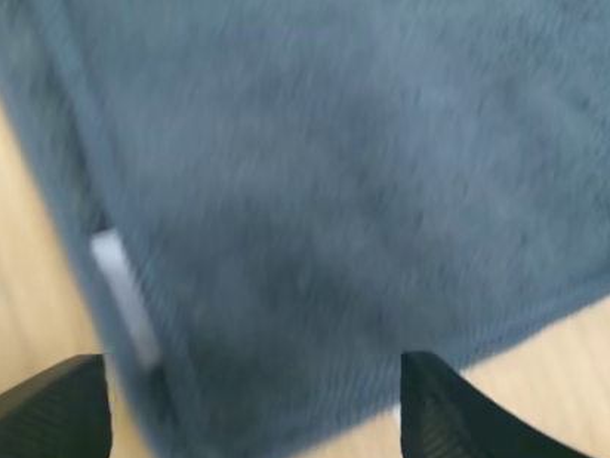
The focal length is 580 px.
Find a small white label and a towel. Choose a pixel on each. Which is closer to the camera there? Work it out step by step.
Small white label: pixel (123, 298), depth: about 13.3 cm
Towel: pixel (394, 103), depth: about 15.8 cm
Comparison: 13.3 < 15.8
Closer to the camera: small white label
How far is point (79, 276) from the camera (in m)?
0.131
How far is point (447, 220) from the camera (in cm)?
16.0
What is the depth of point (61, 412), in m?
0.102
